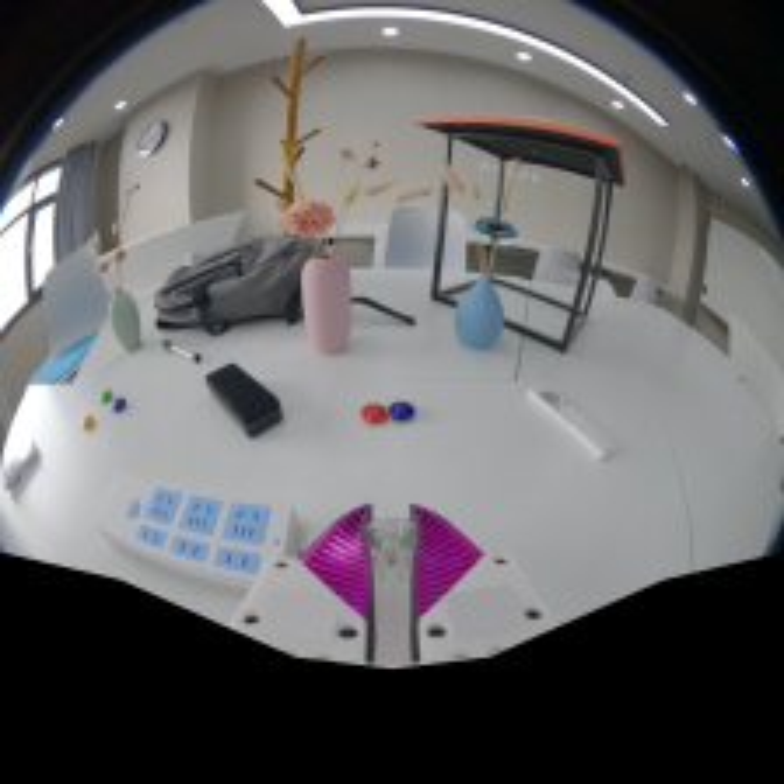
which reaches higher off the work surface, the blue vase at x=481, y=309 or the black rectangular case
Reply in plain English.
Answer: The one that's taller is the blue vase.
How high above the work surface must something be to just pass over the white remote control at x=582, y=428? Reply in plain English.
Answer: The top of the white remote control at x=582, y=428 is 0.016 m above the work surface.
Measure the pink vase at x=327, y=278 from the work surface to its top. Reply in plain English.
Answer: The pink vase at x=327, y=278 rises 0.149 m from the work surface.
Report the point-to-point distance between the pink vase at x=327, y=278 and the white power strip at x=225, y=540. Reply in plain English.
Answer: Straight-line distance, the pink vase at x=327, y=278 to the white power strip at x=225, y=540: 0.362 m.
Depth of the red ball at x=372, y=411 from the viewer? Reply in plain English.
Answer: The photo places the red ball at x=372, y=411 at a depth of 0.361 m.
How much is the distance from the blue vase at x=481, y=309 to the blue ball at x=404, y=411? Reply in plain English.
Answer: The actual distance between the blue vase at x=481, y=309 and the blue ball at x=404, y=411 is close to 0.245 m.
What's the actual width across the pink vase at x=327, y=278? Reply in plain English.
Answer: Edge to edge, the pink vase at x=327, y=278 spans 0.064 m.
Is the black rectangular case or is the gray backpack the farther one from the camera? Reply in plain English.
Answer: Comparing the gray backpack and the black rectangular case, the more distant object is the gray backpack.
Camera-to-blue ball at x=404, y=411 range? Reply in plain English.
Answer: The camera sees the blue ball at x=404, y=411 at a depth of 0.364 m.
